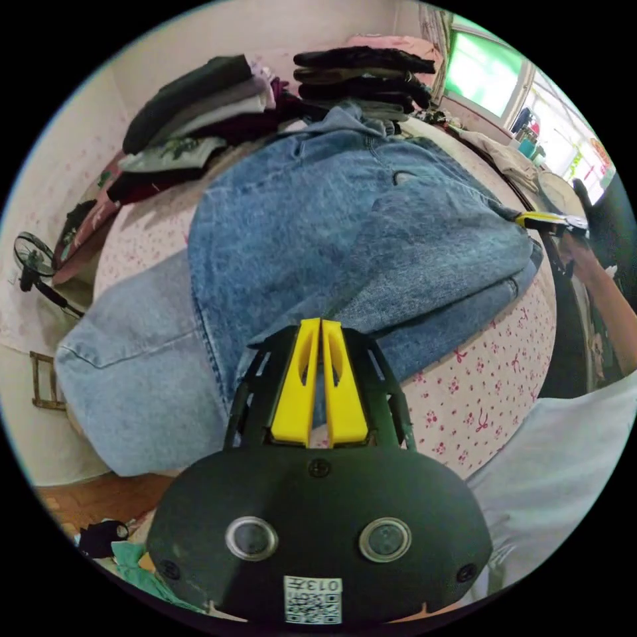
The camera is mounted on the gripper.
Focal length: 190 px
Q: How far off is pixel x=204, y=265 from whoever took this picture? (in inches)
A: about 7.5 in
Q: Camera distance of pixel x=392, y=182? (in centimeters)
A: about 24.9 cm
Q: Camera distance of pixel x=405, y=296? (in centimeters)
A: about 17.0 cm
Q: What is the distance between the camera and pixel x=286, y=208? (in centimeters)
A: about 23.1 cm
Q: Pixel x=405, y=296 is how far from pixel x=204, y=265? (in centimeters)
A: about 22.6 cm
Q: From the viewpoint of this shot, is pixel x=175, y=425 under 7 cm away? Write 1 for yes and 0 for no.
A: 0
